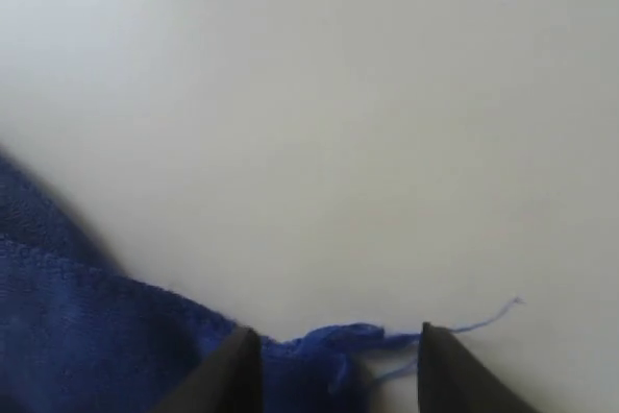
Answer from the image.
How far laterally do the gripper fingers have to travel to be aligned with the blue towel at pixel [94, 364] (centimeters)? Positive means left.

6.6

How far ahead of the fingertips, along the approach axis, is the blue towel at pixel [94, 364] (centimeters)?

1.7

